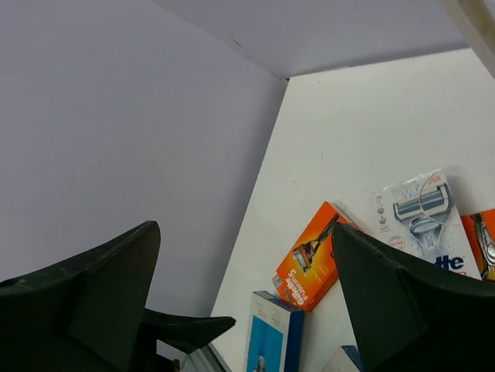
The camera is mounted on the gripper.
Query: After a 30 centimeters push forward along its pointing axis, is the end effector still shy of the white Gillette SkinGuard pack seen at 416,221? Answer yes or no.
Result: No.
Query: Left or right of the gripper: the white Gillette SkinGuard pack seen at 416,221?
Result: right
